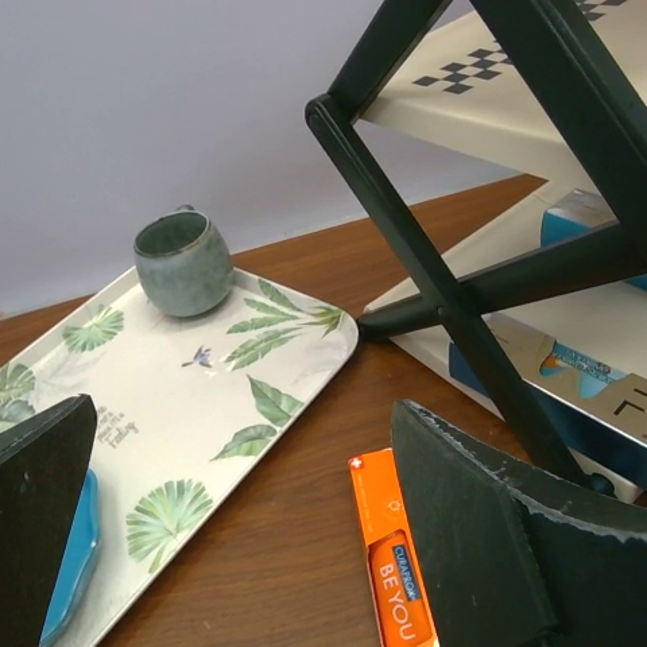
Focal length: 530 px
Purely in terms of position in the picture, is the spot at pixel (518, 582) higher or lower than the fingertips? The spot at pixel (518, 582) is lower in the picture.
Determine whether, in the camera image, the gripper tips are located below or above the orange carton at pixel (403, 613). In the camera image, the gripper tips are above the orange carton at pixel (403, 613).
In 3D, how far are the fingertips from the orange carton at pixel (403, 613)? Close to 22 centimeters.
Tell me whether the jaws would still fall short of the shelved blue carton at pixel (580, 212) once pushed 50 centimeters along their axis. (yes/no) No
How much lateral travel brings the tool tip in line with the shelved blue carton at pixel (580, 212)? 28 centimeters to the right to line up with the shelved blue carton at pixel (580, 212).
